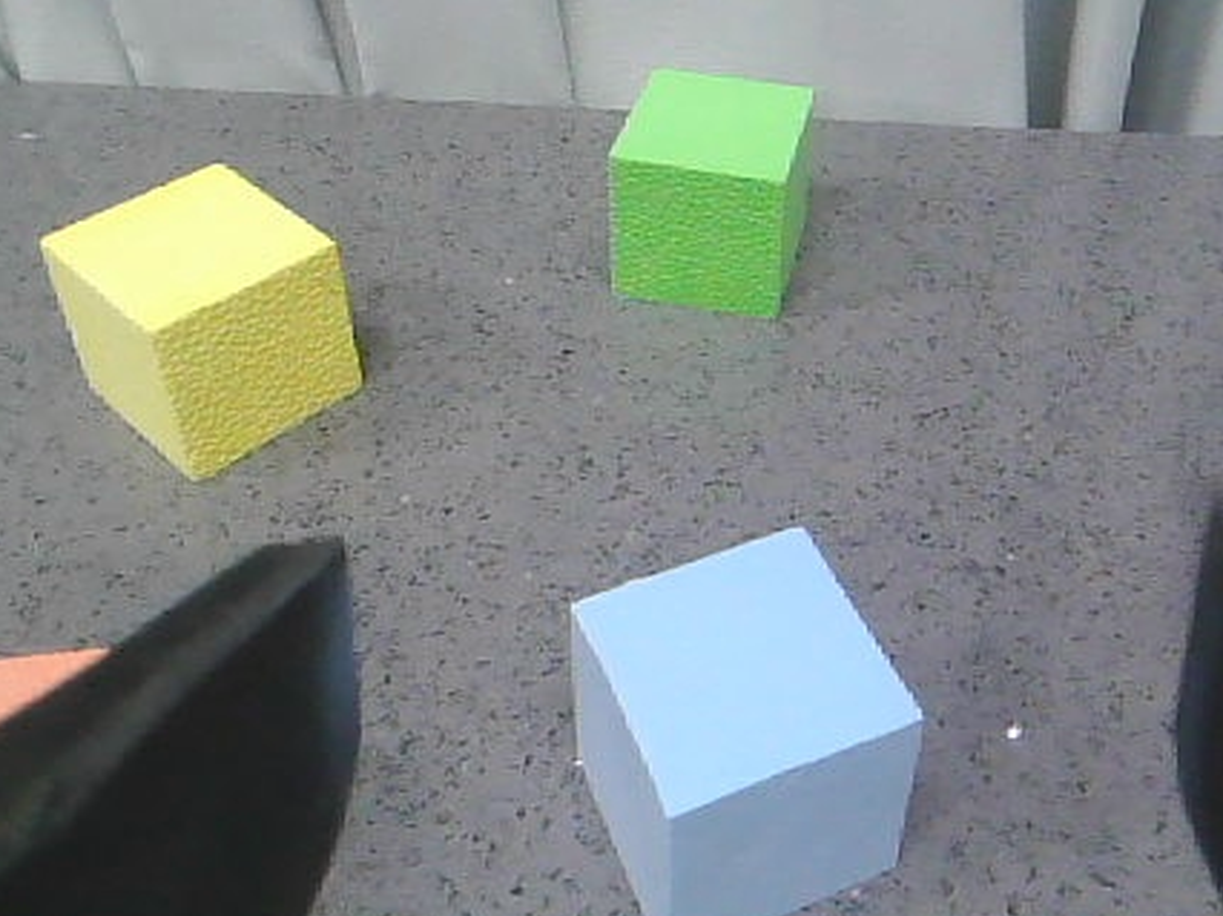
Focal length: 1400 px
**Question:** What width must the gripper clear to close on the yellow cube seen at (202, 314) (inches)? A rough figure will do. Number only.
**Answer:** 3

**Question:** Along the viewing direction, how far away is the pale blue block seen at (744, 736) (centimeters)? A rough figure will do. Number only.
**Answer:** 30

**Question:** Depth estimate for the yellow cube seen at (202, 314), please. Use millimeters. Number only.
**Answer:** 397

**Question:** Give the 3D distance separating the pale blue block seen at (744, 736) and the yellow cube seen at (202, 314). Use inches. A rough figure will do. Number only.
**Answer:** 8

